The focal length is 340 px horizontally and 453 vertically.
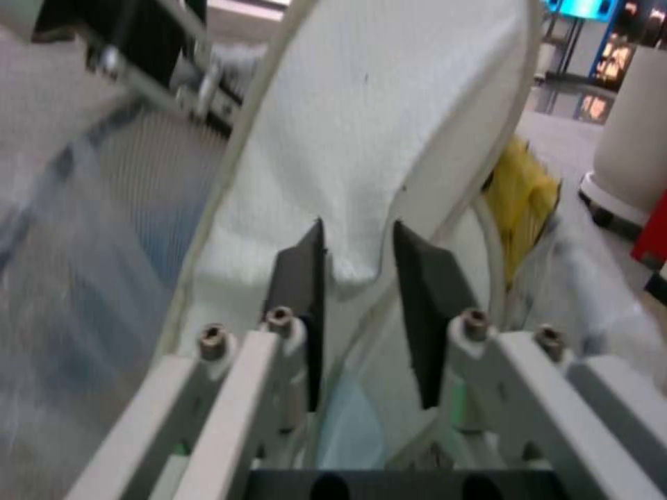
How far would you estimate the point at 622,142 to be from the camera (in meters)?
1.296

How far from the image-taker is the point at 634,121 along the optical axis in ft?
4.111

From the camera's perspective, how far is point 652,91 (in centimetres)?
120.2

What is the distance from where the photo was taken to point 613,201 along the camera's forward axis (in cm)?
133.6
